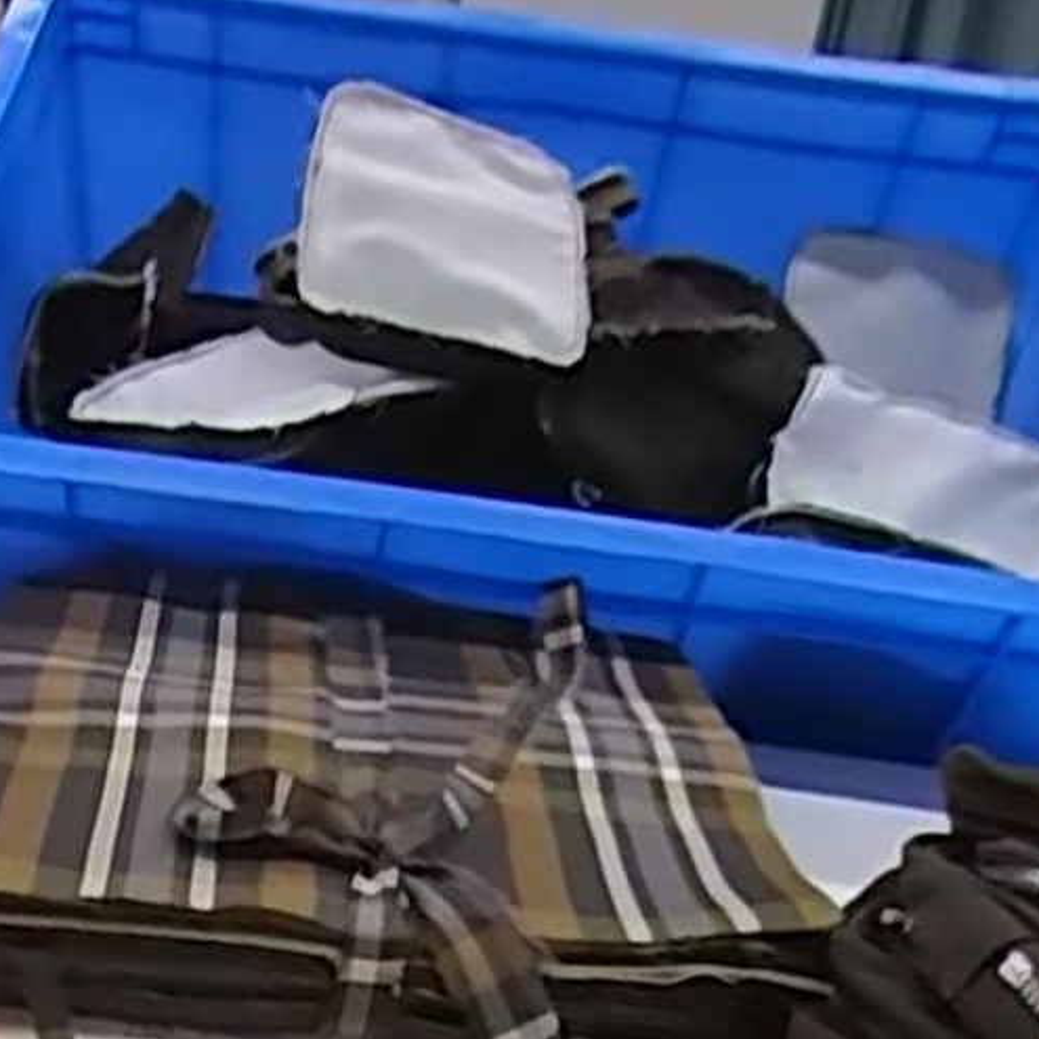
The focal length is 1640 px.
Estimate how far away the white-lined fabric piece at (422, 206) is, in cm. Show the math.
Endpoints: (299, 197), (586, 265)
Physical span ≈ 11.9 cm
Apparent span = √((586 - 299)² + (265 - 197)²) = 295 px
Distance from the camera = focal length × physical span / apparent span = 1640 × 11.9 / 295 = 66.2 cm
